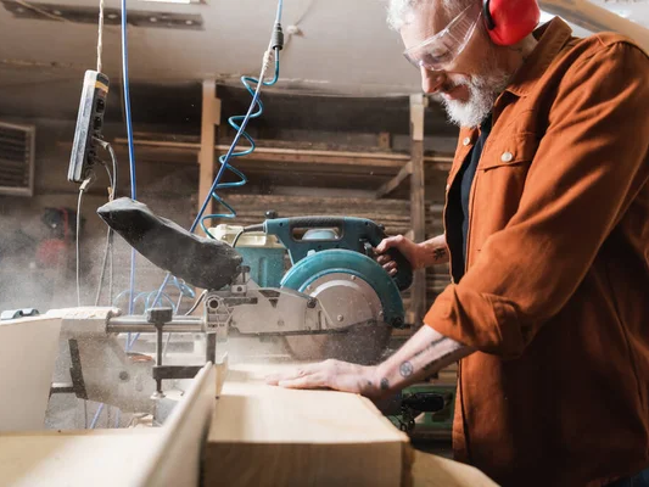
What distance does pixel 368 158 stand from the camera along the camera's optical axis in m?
2.47

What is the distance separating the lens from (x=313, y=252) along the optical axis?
134 centimetres

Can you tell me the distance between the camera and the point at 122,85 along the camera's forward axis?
8.43ft

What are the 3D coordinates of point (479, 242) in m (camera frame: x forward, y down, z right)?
(0.81, 0.00, 0.28)

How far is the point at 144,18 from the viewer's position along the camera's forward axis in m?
2.00

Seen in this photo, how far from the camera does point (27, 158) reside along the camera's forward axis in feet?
9.29

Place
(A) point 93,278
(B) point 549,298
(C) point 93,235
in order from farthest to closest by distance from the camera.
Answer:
(C) point 93,235
(A) point 93,278
(B) point 549,298

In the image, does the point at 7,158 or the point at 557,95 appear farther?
the point at 7,158

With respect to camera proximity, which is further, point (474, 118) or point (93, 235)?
point (93, 235)

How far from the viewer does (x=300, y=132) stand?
331 cm

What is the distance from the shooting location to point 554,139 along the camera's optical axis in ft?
2.18

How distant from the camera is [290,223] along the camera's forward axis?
1.38 metres

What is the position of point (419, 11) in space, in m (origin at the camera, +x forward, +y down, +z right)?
(0.88, -0.46, 0.19)

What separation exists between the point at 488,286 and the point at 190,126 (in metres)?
3.05

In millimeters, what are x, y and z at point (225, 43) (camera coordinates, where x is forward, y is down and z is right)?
(2183, -993, -489)

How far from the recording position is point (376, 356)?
1.22 m

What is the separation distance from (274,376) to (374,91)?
222 cm

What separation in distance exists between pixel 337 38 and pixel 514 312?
1.89m

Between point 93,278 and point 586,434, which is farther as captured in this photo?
point 93,278

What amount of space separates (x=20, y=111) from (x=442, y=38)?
3.31 metres

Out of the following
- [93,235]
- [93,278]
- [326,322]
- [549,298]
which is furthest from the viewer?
[93,235]

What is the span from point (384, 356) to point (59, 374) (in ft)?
2.70

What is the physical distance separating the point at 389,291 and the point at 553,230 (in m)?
0.71
